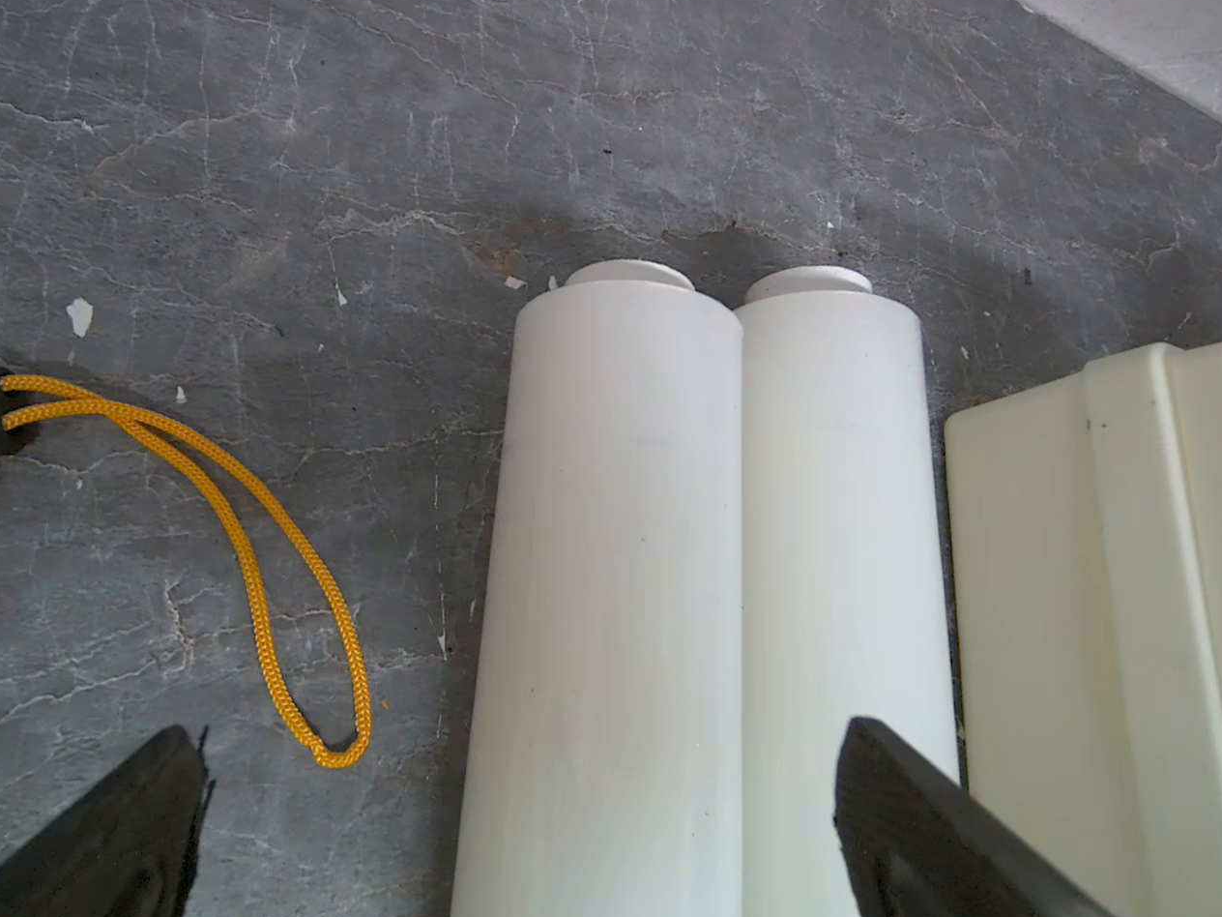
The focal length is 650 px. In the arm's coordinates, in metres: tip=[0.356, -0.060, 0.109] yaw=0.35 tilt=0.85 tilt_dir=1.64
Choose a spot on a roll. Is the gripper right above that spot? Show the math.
Roll: pixel (595, 900)
Going straight down, the gripper lands at: (417, 709)
Error right in the image ≈ 0.029 m
Error up in the image ≈ -0.030 m
Image right, in the arm's axes = (cos(yaw), sin(yaw)) = (cos(0.35), sin(0.35)) = (0.939, 0.343)
Image up, in the arm's axes = (-sin(yaw), cos(yaw)) = (-0.343, 0.939)
Move = error right × image right + error up × image up = 0.029 × (0.939, 0.343) + (-0.030) × (-0.343, 0.939) = (0.038, -0.018) m
Goal = tip + move = (0.356, -0.060) + (0.038, -0.018) = (0.394, -0.078) m
Distance to move = √(0.038² + (-0.018)²) = 0.042 m
Lined up (within 0.02 m)? 0.042 ≥ 0.02, so no
